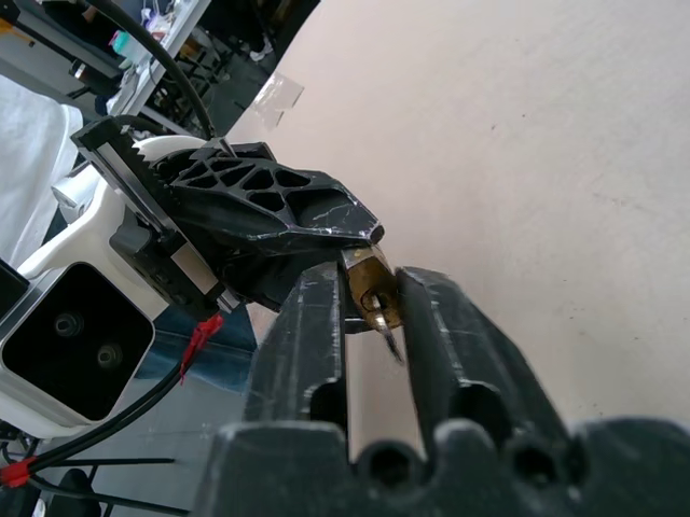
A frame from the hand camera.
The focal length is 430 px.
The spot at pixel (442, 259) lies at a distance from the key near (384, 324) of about 12.9 cm.
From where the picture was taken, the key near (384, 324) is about 10.5 cm away.
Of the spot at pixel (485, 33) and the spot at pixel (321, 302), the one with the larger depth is the spot at pixel (485, 33).
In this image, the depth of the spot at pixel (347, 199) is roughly 11.3 cm.
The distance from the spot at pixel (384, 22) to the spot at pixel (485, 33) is 13.8 cm.
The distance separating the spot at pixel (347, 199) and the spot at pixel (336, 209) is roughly 0.4 cm.
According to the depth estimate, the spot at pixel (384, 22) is 38.6 cm from the camera.
